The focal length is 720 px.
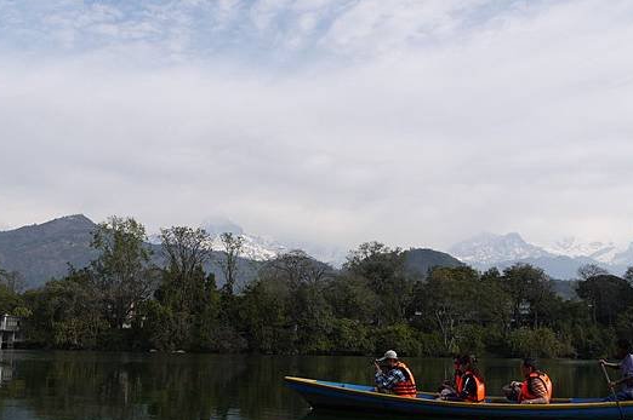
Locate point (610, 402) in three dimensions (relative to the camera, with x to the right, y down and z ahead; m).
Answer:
(8.62, 5.66, 20.92)

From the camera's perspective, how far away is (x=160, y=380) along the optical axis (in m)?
32.9

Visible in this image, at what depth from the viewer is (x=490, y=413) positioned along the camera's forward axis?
20430 mm

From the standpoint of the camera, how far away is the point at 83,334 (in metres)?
68.0

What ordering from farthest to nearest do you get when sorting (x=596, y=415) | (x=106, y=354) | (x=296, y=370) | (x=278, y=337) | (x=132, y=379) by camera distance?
(x=278, y=337), (x=106, y=354), (x=296, y=370), (x=132, y=379), (x=596, y=415)

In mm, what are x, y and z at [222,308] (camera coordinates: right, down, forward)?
(-9606, 10056, 73801)

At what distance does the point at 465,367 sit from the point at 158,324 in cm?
5112

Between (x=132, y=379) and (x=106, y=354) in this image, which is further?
(x=106, y=354)

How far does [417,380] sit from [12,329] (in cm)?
4666

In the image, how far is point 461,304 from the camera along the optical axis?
79.2 meters

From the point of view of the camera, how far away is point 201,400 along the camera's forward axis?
24859mm

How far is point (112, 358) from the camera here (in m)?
52.4

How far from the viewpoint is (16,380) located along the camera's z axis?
99.5 feet

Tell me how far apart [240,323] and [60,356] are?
22316 mm

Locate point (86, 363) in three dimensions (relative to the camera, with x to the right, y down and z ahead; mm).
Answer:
(-14272, 9574, 44985)

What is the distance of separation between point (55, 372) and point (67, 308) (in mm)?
33660

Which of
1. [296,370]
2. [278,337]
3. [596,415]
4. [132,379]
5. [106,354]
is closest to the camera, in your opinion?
[596,415]

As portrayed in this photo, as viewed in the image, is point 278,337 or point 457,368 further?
point 278,337

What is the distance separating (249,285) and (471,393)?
193 feet

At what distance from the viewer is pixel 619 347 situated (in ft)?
70.7

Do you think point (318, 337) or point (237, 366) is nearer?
point (237, 366)

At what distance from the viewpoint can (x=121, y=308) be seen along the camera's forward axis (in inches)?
2854

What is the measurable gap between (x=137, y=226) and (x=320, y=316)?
2083cm
